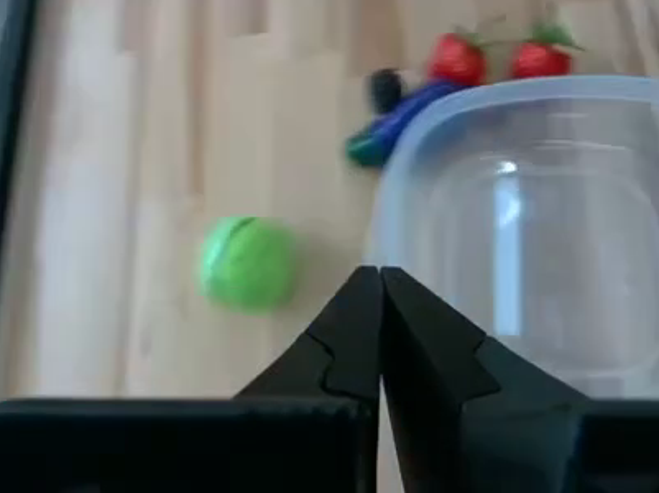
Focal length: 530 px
Prompt: How far ahead of the fingertips, along the approach axis, is the strawberry at pixel (457,58) (inches)? Leave out the unit.
Response: 8.4

Prompt: gripper to the strawberry at pixel (457,58): go left or go right?
Response: right

Prompt: Gripper frame: the strawberry at pixel (457,58)'s up/down offset from the tool axis (inches)? Leave out the unit. Count down as positive.
Response: -1.2

